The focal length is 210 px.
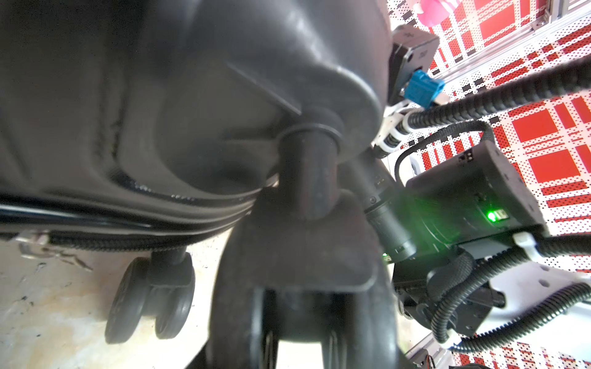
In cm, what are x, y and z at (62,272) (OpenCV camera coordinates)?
(-16.6, 6.0, 14.6)

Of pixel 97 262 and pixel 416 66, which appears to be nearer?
pixel 416 66

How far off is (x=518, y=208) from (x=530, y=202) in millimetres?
19

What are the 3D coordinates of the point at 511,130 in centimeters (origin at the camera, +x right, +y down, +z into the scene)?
(65.0, -14.7, 62.4)

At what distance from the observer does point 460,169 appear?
13.6 cm

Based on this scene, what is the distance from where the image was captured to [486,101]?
87 mm

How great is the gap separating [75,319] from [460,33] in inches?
36.94

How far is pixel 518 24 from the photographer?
0.577 meters

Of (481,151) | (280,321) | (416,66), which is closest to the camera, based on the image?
(280,321)

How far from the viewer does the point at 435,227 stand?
0.146 meters

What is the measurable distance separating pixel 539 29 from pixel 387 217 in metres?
0.838

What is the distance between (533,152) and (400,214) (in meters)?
0.752

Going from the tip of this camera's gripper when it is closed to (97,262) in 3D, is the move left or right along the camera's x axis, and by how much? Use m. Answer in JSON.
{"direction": "left", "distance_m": 0.154}

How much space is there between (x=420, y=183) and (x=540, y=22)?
80.9cm

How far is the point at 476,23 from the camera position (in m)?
0.583

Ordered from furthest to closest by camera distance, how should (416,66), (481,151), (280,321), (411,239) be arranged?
(411,239)
(481,151)
(416,66)
(280,321)

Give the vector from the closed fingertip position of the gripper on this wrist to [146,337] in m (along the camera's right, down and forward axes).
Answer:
(-0.123, 0.068, 0.073)

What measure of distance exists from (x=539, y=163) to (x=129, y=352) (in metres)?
0.943

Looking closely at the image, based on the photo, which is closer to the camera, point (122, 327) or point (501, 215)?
point (501, 215)

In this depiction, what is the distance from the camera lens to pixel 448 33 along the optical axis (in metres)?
0.614

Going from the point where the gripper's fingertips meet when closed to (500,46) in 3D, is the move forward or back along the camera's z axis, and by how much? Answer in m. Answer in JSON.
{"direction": "forward", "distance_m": 0.529}

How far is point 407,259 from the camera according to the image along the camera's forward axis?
16.9 centimetres

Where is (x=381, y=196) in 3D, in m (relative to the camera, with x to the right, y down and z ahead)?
(0.068, 0.011, 0.166)

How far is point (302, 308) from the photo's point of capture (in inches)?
2.24

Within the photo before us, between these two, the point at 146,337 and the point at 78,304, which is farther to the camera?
the point at 146,337

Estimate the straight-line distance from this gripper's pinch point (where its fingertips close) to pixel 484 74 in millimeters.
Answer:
912

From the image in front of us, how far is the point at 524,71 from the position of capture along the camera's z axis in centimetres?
60.2
